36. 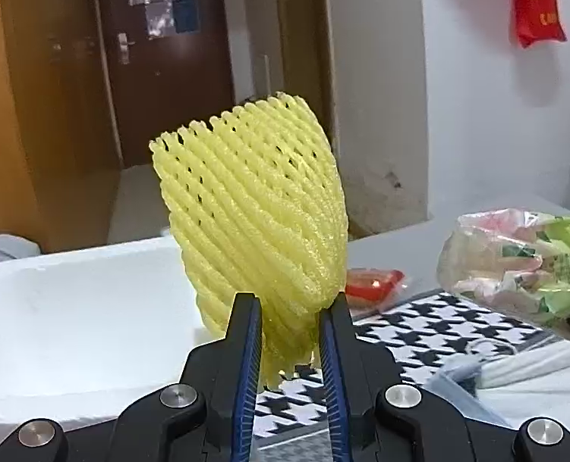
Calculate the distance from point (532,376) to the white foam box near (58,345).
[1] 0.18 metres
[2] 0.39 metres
2
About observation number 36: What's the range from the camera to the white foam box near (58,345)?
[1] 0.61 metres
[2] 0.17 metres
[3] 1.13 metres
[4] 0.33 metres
4
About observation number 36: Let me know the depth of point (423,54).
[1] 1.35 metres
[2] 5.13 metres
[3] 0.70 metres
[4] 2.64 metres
1
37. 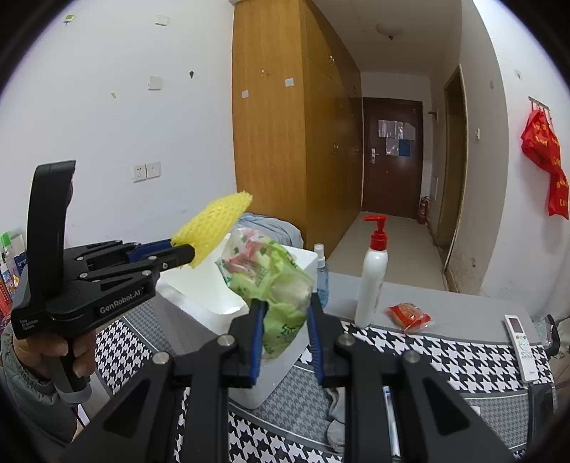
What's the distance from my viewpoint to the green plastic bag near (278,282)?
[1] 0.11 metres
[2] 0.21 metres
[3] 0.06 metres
1
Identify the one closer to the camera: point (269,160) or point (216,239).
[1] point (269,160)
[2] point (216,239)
2
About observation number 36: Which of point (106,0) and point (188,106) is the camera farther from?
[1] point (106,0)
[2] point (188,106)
2
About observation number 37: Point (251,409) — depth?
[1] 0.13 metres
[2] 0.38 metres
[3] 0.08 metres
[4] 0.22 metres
4
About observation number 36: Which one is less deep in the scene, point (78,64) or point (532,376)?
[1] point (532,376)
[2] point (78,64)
1
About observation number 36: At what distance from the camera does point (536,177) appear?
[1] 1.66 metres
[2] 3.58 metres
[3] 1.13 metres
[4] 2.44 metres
1
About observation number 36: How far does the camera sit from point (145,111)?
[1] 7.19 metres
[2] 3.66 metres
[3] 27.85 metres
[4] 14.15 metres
2
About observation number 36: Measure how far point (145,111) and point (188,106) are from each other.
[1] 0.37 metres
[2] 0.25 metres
1
